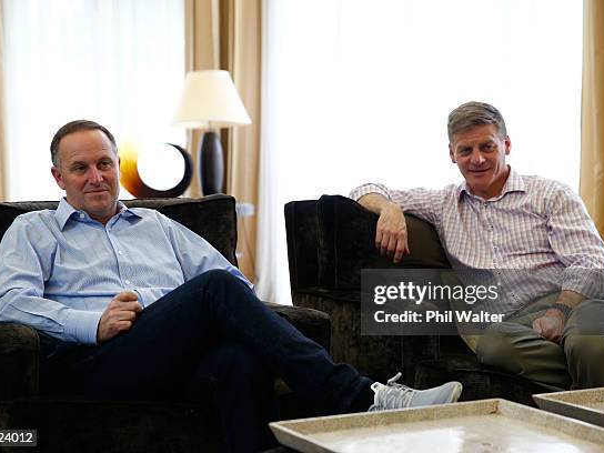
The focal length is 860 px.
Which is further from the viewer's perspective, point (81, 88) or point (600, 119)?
point (81, 88)

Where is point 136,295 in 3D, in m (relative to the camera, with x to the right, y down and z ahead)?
(-0.40, 0.17, 2.06)

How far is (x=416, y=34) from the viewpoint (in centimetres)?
463

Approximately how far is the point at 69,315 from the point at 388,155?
120 inches

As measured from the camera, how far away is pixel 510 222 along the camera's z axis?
2.61 m

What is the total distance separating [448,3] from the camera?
4.50m

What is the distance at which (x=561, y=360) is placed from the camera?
7.27 feet

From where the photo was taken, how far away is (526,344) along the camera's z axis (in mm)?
2230

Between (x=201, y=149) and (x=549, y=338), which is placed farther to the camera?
(x=201, y=149)

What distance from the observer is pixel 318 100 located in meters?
5.11

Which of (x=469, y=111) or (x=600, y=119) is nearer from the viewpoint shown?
(x=469, y=111)

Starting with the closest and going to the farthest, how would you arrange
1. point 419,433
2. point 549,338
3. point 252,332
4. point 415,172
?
1. point 419,433
2. point 252,332
3. point 549,338
4. point 415,172

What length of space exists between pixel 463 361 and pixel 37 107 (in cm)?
357

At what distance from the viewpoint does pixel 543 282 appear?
8.26ft

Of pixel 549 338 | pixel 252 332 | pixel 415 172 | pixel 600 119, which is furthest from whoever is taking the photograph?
pixel 415 172

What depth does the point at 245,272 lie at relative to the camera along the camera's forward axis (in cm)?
550

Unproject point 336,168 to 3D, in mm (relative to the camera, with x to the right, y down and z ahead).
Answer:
(207, -344, 5055)

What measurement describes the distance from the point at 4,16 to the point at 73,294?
3.28m

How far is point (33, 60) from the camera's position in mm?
5039

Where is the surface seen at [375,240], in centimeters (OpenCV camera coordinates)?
(23, 4, 267)

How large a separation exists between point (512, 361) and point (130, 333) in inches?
38.2

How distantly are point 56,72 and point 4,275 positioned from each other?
3257 millimetres

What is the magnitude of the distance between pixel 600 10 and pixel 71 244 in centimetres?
270
